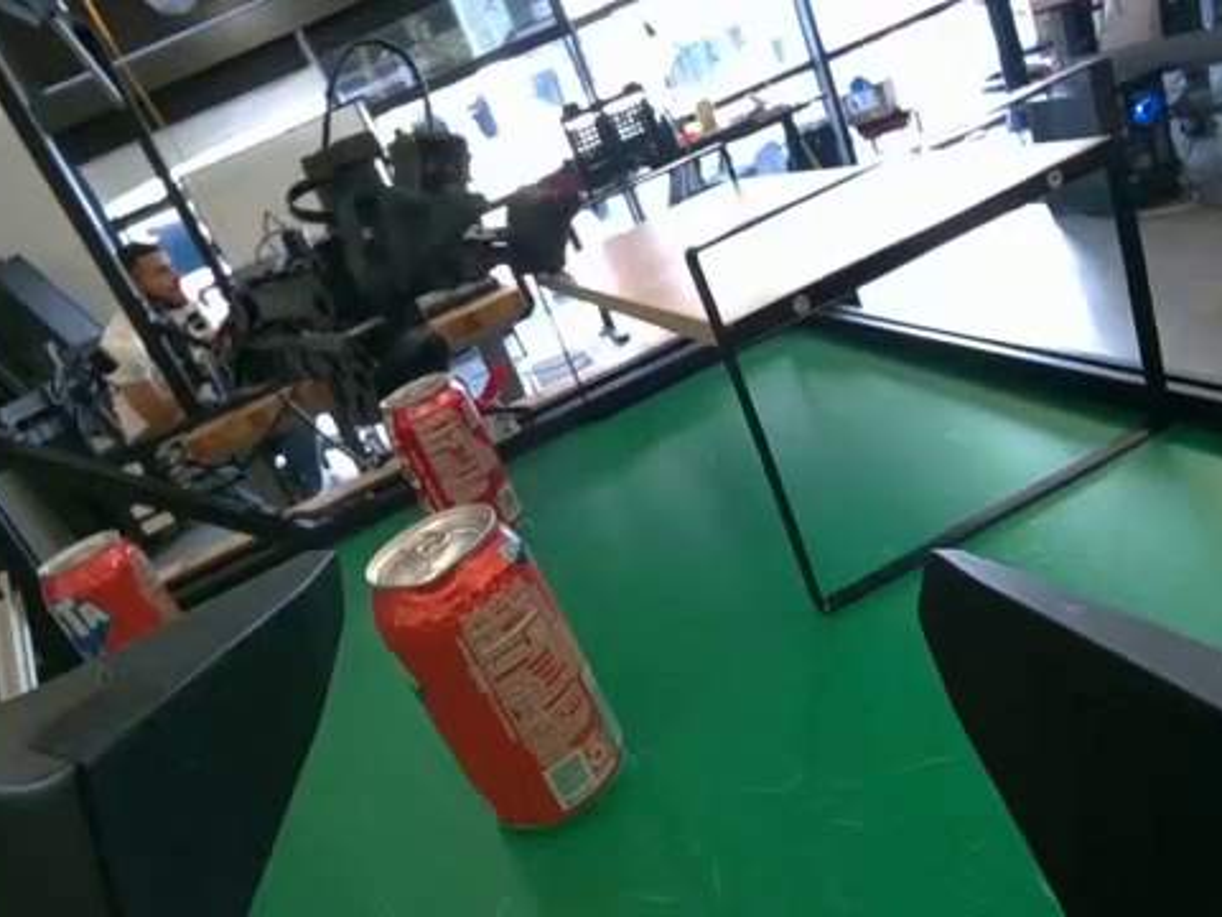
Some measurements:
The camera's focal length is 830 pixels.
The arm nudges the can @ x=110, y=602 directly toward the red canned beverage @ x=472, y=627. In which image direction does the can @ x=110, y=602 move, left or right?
Right
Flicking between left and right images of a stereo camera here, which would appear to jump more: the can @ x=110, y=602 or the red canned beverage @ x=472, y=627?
The red canned beverage
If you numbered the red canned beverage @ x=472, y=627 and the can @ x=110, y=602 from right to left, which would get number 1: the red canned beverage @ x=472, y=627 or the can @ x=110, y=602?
The red canned beverage
